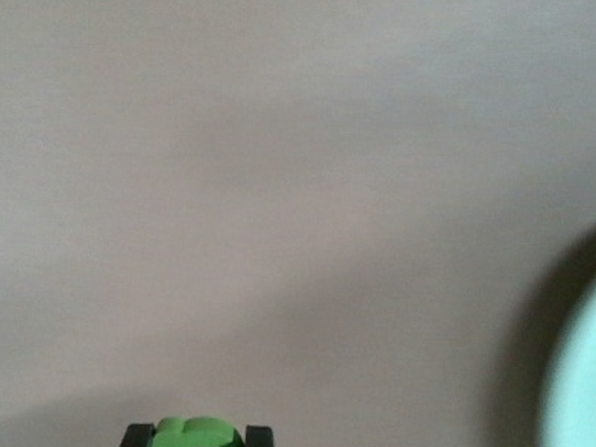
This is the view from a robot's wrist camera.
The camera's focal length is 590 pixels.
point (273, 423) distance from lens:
0.234m.
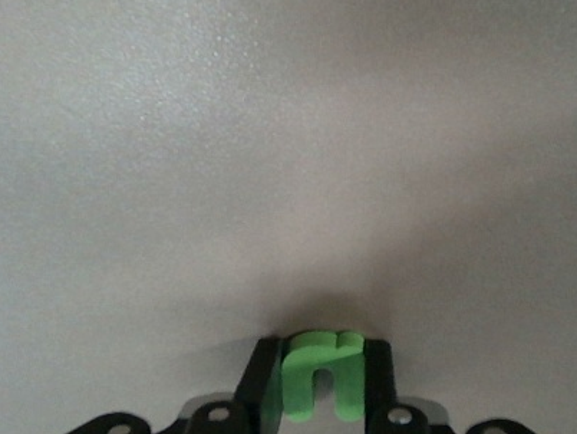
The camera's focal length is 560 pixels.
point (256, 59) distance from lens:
0.138m.
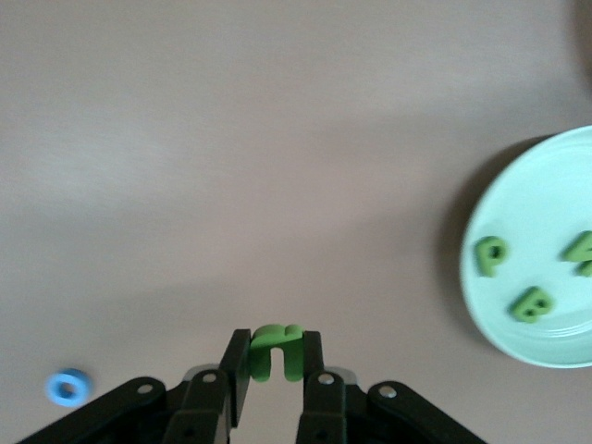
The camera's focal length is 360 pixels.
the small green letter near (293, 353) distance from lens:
0.154m.
